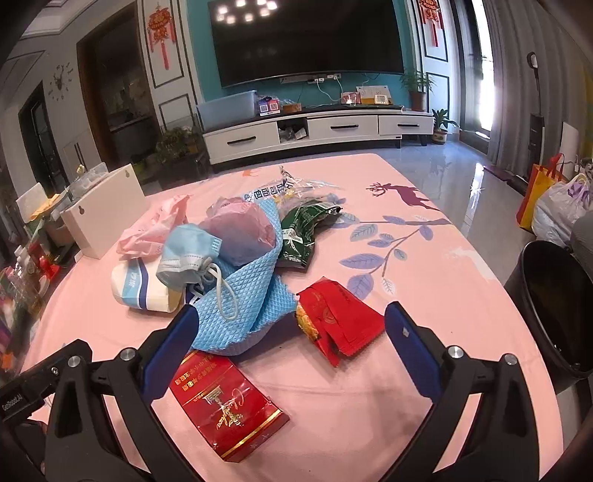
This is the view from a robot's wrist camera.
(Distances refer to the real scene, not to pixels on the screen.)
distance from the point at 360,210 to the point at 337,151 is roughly 1664 mm
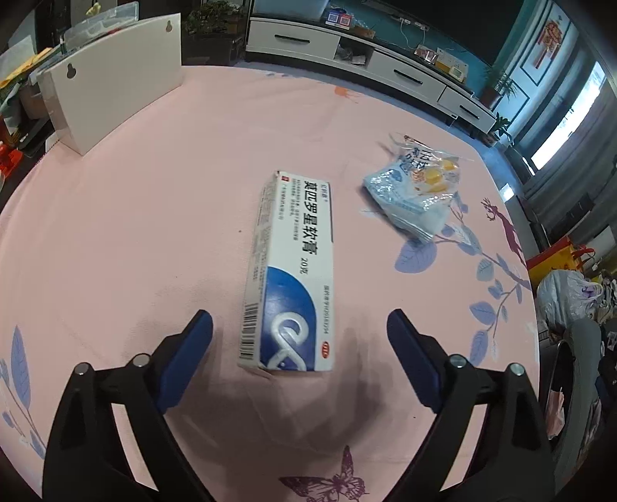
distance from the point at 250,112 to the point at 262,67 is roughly 1464 mm
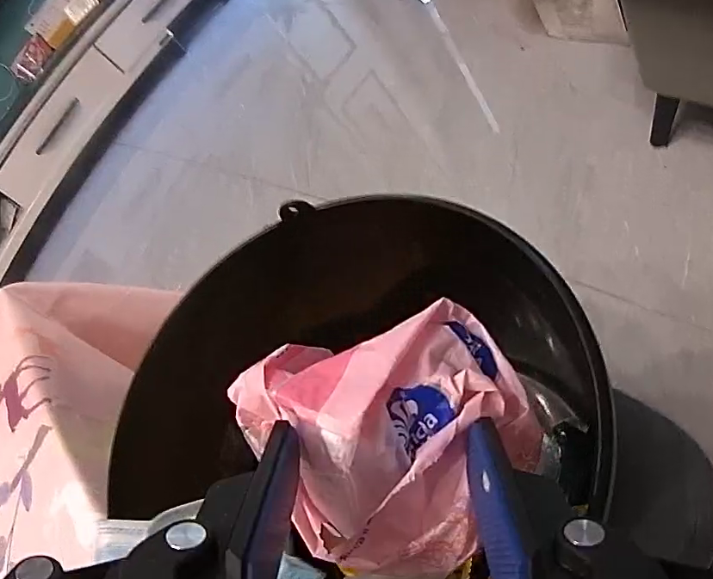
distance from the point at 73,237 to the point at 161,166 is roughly 444 mm
